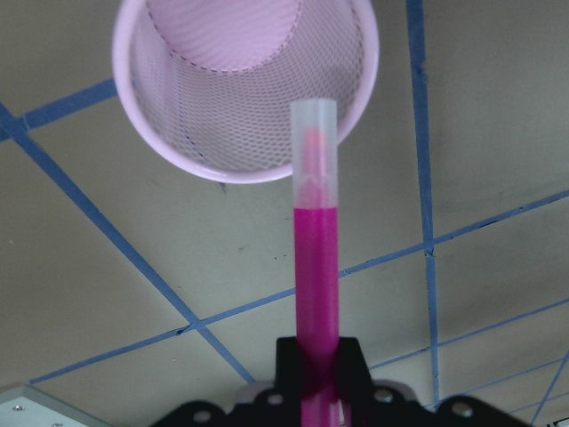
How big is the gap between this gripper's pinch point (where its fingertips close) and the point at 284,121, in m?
0.105

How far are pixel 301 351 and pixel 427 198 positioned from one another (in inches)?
9.67

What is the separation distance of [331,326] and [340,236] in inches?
8.83

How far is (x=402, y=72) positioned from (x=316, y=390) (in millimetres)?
203

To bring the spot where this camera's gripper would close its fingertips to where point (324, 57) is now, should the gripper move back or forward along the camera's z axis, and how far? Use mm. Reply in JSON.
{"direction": "forward", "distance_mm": 23}

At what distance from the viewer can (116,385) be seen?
45.8 centimetres

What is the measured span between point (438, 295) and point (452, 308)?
0.044 m

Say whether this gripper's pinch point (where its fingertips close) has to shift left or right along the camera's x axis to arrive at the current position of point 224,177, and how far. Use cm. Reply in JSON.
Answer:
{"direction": "left", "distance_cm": 3.7}

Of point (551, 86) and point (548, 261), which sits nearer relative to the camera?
point (551, 86)

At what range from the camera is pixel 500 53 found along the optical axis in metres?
0.269

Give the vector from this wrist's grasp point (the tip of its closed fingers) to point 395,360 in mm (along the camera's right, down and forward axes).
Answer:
(139, 147, 415)

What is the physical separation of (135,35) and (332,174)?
0.250 feet

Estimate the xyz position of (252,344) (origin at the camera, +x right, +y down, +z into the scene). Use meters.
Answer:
(-0.038, 0.146, 0.460)

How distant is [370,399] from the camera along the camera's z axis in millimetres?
111

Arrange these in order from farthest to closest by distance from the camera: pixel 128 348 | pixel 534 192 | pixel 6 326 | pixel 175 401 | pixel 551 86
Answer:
1. pixel 175 401
2. pixel 128 348
3. pixel 534 192
4. pixel 6 326
5. pixel 551 86

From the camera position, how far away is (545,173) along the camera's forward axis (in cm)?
36.2

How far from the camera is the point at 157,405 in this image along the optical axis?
515 millimetres

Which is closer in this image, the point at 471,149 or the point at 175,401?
the point at 471,149

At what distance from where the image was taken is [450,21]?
24.6cm

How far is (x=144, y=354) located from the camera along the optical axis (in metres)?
0.427

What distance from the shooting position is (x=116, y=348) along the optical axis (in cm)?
40.9

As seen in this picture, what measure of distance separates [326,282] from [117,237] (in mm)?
219

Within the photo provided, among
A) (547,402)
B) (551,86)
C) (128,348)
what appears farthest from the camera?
(547,402)

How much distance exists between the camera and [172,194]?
292 millimetres

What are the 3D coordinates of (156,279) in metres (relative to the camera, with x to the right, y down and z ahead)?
(-0.110, 0.056, 0.351)

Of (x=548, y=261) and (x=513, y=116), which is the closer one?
(x=513, y=116)

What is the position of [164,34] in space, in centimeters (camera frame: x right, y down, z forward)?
(-6.3, -9.2, 21.1)
